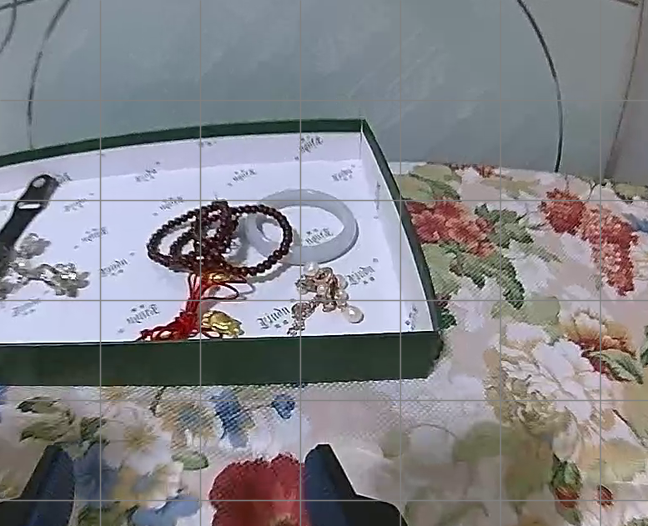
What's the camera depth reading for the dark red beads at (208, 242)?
11.6 in
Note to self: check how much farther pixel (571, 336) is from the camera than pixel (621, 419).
1.7 in
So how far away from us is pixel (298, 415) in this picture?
9.0 in
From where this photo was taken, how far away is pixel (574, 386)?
9.8 in
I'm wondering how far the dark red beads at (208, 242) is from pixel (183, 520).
6.4 in
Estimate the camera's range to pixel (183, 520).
7.2 in
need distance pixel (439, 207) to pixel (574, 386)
6.3 in
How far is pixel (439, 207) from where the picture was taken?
14.2 in
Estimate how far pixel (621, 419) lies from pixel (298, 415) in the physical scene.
6.9 in
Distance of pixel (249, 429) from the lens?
8.7 in
